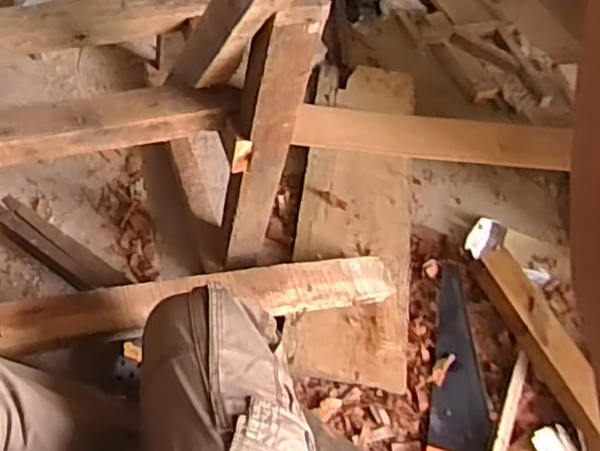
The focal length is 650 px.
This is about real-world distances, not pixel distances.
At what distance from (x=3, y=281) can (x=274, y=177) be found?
487 mm

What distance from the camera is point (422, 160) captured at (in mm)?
1278

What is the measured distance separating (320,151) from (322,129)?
0.039m

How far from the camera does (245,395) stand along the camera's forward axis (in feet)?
2.060

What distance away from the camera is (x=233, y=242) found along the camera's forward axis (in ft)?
3.149

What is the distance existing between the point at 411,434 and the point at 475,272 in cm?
29.7

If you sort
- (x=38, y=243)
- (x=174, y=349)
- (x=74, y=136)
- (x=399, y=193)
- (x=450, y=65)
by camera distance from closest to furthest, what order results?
(x=174, y=349)
(x=74, y=136)
(x=38, y=243)
(x=399, y=193)
(x=450, y=65)

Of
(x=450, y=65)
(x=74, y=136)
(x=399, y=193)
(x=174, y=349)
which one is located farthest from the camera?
(x=450, y=65)

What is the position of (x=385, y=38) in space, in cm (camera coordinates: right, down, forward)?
(18.5, -42.7, 150.5)

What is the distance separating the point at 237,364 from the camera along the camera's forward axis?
2.145 feet

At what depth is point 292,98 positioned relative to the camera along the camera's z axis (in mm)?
735

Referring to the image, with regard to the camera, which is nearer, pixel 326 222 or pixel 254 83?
pixel 254 83

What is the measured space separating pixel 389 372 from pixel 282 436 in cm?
42.7

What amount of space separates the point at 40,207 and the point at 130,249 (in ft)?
0.597

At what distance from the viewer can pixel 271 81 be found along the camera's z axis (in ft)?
2.288

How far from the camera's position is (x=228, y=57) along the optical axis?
68.8 cm

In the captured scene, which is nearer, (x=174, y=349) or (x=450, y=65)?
(x=174, y=349)

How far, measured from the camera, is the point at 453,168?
130.2cm

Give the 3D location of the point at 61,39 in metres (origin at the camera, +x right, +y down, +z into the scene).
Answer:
(-0.329, -0.259, 0.838)

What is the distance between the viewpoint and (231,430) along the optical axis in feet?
1.962

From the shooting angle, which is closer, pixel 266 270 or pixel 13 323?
pixel 13 323

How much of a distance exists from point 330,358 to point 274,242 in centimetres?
21.8

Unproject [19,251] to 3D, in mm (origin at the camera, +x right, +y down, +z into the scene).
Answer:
(-469, 45, 1023)
